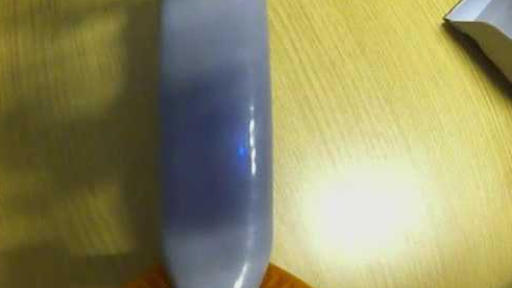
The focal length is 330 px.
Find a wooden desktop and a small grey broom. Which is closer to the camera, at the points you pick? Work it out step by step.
Wooden desktop: at (22, 44), depth ≈ 15.0 cm
Small grey broom: at (216, 117), depth ≈ 10.2 cm
Comparison: 10.2 < 15.0
Closer to the camera: small grey broom
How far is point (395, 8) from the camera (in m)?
0.160
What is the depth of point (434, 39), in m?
0.160
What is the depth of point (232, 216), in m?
0.098
